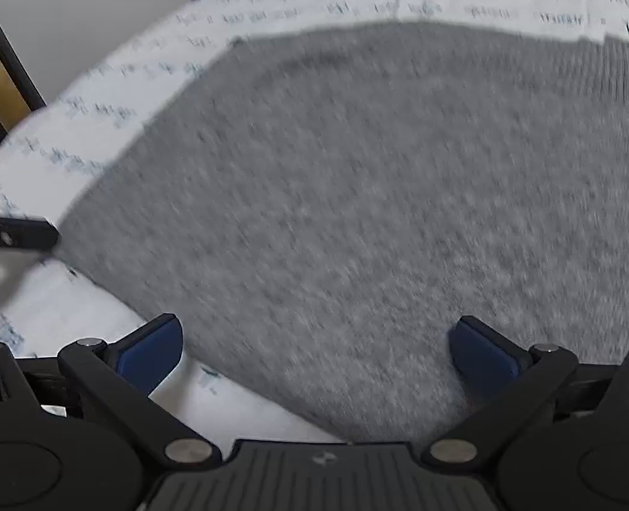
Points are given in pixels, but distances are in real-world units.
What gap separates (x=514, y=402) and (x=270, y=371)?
0.329 ft

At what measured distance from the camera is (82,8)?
2.578ft

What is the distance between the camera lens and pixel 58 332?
0.218 metres

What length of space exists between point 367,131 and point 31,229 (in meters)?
0.209

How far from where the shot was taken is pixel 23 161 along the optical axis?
0.374 metres

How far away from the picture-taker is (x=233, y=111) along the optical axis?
259mm

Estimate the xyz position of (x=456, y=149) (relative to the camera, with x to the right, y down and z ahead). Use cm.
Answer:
(6.5, -4.8, 19.5)

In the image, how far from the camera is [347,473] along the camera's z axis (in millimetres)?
55

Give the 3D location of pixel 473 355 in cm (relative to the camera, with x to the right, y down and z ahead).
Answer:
(4.4, 2.8, 11.7)

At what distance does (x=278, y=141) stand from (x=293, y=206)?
4.9 cm

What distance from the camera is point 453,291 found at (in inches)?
6.22

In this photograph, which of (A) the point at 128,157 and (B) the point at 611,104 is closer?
(B) the point at 611,104

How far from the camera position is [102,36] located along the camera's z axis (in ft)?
2.766

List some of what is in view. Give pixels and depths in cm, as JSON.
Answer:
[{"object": "grey garment", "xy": [419, 203], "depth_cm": 18.5}]

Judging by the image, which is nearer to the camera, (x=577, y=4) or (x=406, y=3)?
(x=577, y=4)

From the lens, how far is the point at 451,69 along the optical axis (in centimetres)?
23.5

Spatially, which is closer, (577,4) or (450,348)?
(450,348)

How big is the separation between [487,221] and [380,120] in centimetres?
8.5
